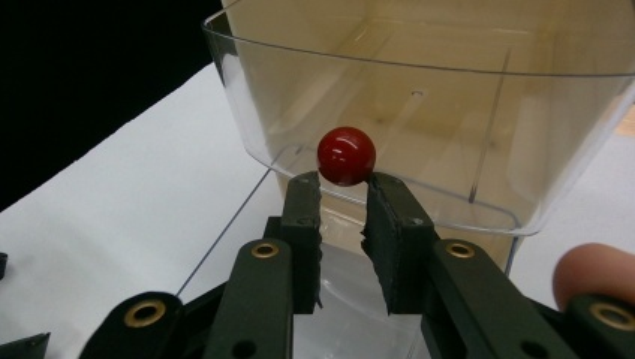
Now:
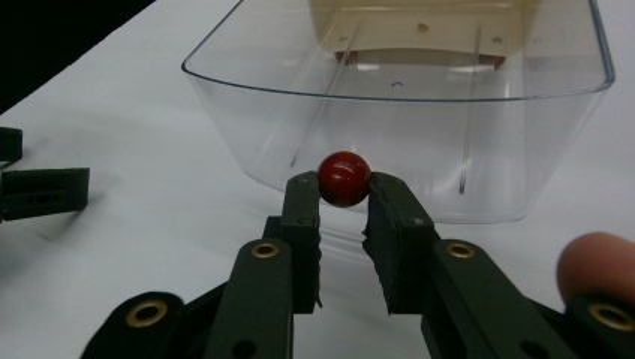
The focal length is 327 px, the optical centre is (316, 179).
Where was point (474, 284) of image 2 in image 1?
on the gripper
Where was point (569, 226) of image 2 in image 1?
out of view
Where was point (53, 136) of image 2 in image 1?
[39, 254]
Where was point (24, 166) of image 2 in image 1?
[3, 289]
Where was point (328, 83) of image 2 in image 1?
hidden
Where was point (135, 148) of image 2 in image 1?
[106, 297]
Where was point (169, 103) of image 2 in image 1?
[151, 243]
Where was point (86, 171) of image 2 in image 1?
[46, 338]
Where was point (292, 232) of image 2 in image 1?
on the gripper
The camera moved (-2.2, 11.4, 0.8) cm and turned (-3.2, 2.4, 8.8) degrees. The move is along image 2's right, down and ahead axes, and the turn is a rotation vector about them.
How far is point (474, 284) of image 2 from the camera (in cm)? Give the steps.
In image 1: it moves with the camera, so can't triangulate
Depth ~ 5.9 cm
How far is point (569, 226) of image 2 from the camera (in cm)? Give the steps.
In image 1: out of view, so can't triangulate
Depth ~ 13.4 cm
